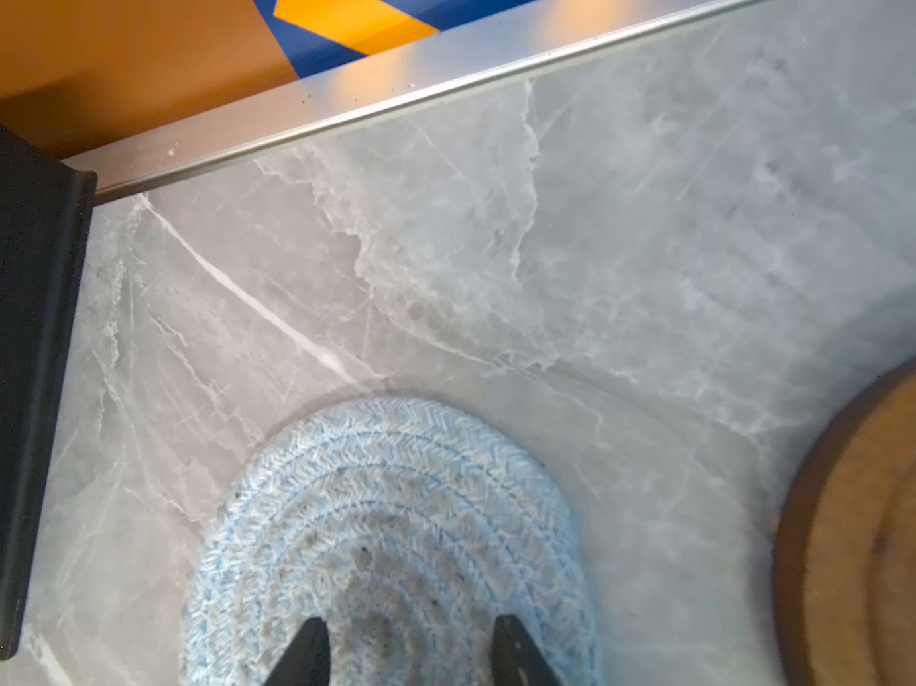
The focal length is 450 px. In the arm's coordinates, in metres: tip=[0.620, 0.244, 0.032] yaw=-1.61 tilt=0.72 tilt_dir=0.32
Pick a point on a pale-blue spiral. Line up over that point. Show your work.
Pale-blue spiral: at (386, 551)
Going straight down, the gripper lands at: (425, 629)
Gap right in the picture ~ -0.010 m
Gap up in the picture ~ 0.016 m
Picture right, in the arm's axes = (cos(yaw), sin(yaw)) = (cos(-1.61), sin(-1.61)) = (-0.039, -0.999)
Picture up, in the arm's axes = (-sin(yaw), cos(yaw)) = (0.999, -0.039)
Move = gap right * picture right + gap up * picture up = -0.010 * (-0.039, -0.999) + 0.016 * (0.999, -0.039) = (0.016, 0.009) m
Target = tip + move = (0.620, 0.244) + (0.016, 0.009) = (0.636, 0.253) m
Distance to move = sqrt(0.016**2 + 0.009**2) = 0.018 m
Already lined up (within 0.02 m)? 0.018 < 0.02, so yes
